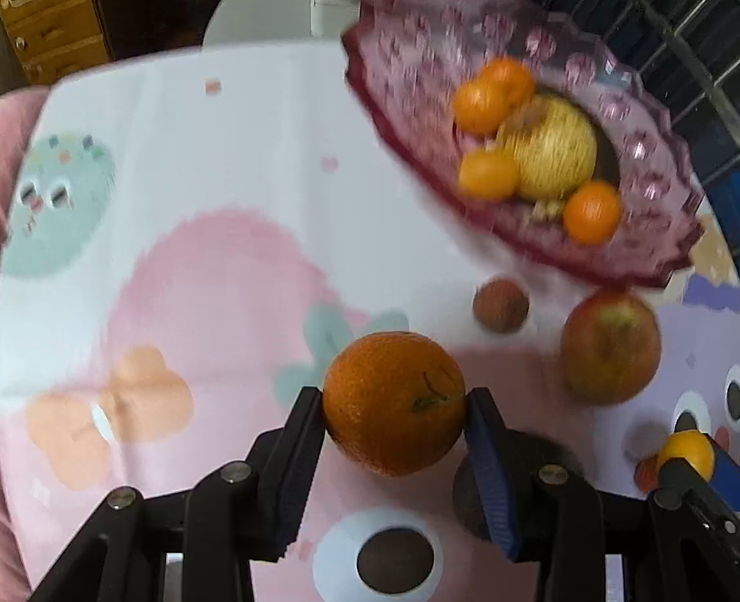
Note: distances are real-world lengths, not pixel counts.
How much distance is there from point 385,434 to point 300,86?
0.25 metres

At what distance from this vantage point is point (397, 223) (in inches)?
9.12

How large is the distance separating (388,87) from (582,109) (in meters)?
0.16

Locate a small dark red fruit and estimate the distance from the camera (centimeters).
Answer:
(501, 306), 19.9 centimeters

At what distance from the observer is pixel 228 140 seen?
0.753 feet

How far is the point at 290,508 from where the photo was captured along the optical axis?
0.235 feet

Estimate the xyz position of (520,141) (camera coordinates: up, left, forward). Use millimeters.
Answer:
(95, -89, 210)

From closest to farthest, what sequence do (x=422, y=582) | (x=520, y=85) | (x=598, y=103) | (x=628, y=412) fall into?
(x=422, y=582) < (x=628, y=412) < (x=520, y=85) < (x=598, y=103)

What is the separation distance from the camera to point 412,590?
0.17m

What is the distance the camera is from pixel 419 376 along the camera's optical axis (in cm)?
10.1

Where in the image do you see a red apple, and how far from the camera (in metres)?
(610, 346), 0.177 metres

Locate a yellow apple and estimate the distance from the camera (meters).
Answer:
[553, 150], 0.200 meters

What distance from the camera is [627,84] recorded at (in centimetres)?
25.1

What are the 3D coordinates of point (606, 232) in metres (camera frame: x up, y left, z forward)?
(0.040, -0.136, 0.198)

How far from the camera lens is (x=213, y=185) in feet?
0.72

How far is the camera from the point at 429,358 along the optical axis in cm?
10.6

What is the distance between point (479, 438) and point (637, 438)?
0.21m

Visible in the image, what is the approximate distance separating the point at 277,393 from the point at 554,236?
175 mm

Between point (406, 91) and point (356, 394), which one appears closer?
point (356, 394)

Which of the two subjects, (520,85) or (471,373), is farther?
(520,85)

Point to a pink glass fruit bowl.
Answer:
(636, 237)
